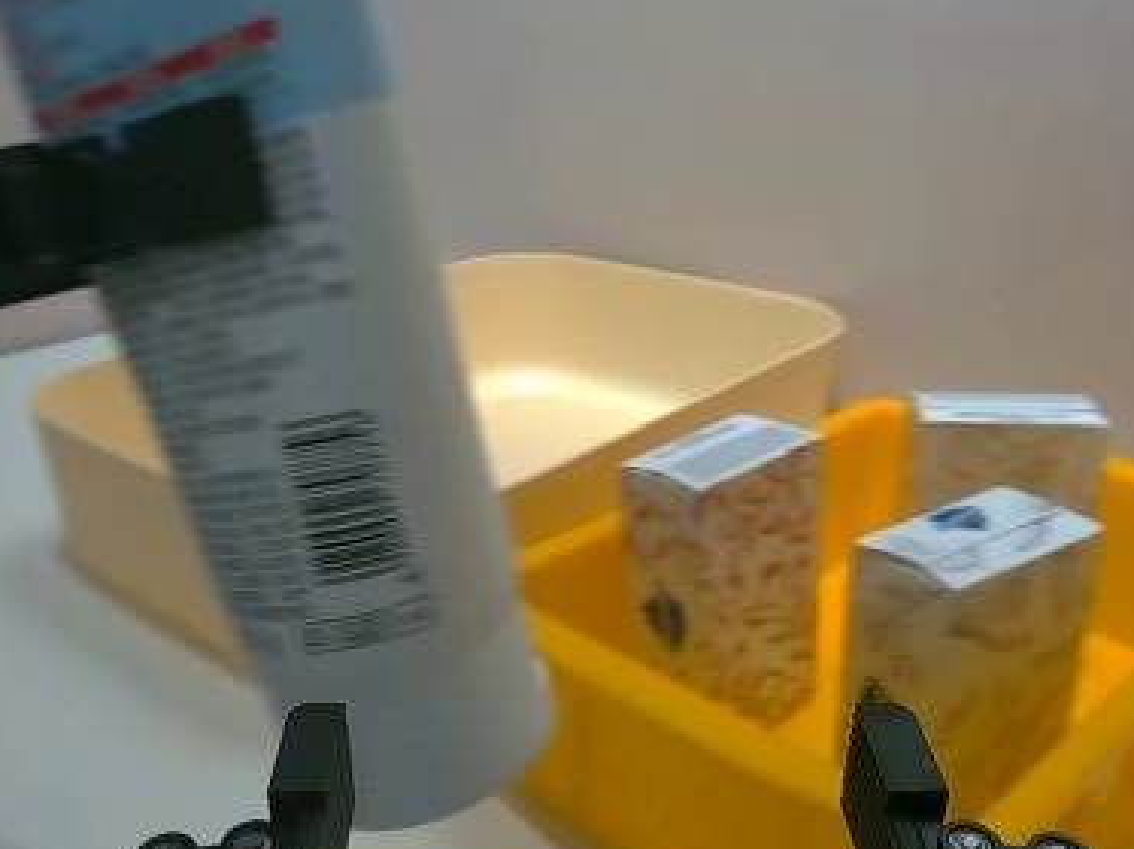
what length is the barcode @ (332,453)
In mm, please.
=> It's 27 millimetres long.
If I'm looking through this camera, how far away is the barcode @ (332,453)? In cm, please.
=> It's about 18.3 centimetres away.
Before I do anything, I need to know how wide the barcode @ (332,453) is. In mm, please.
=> Close to 15 millimetres.
